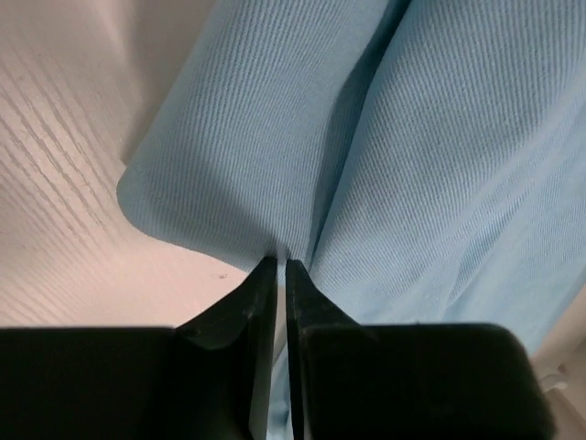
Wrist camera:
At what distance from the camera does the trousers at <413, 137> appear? ~12.1 centimeters.
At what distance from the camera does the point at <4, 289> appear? ~14.1 centimeters.
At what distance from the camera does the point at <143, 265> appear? ~15.9 centimeters.
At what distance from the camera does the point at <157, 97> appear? ~11.7 centimeters.
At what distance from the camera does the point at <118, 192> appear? ~12.9 centimeters.
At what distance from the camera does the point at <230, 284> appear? ~19.0 centimeters.
